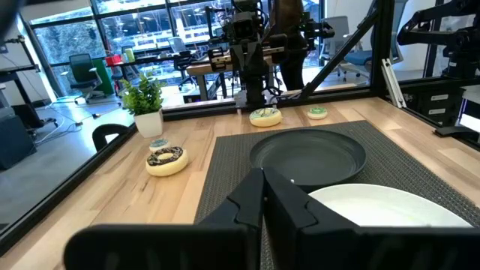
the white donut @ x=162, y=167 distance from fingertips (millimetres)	376
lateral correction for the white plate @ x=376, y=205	right
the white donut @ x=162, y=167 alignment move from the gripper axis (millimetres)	158 to the left, then 150 down
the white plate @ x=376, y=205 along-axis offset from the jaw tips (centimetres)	16.1
